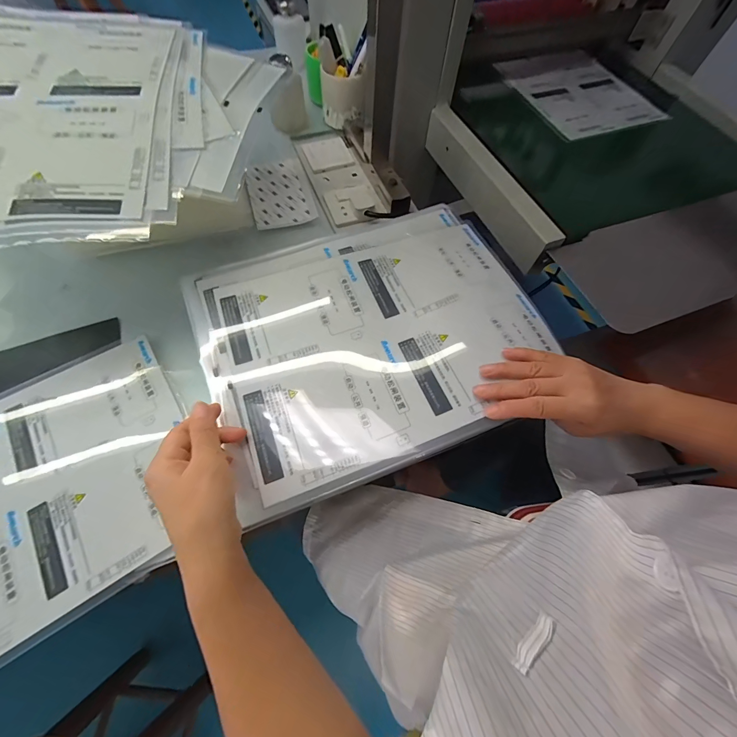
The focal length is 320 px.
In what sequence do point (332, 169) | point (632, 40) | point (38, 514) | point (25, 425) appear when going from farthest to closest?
point (632, 40)
point (332, 169)
point (25, 425)
point (38, 514)

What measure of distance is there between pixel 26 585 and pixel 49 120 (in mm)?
499

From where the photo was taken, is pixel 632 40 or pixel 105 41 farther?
pixel 632 40

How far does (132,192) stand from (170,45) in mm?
279

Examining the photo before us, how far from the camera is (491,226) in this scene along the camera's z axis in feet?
2.050

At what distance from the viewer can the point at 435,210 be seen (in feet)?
1.583

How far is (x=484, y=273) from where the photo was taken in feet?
1.362

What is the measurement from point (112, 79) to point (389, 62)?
14.82 inches

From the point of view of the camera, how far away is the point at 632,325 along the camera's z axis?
466 mm

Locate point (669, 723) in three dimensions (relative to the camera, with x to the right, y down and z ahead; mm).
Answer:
(122, 144, 131)

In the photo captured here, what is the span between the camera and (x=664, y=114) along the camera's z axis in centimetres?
74.3

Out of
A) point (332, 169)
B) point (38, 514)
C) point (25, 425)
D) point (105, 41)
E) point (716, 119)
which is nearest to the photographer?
point (38, 514)

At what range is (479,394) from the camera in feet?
1.067

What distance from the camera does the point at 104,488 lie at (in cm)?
36.5

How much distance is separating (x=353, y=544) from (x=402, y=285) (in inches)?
13.55

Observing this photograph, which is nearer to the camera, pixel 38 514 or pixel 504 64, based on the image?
pixel 38 514

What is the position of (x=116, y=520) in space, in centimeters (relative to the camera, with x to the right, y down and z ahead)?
(-27.5, 16.6, 35.1)

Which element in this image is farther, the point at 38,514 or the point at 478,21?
the point at 478,21

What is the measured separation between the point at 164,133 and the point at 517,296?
18.02 inches

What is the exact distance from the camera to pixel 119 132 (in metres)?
0.363

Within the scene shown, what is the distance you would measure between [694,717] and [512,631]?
0.083 m

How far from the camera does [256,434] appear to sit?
0.329 metres

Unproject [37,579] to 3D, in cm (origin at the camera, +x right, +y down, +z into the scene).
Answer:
(-33.6, 21.4, 32.7)
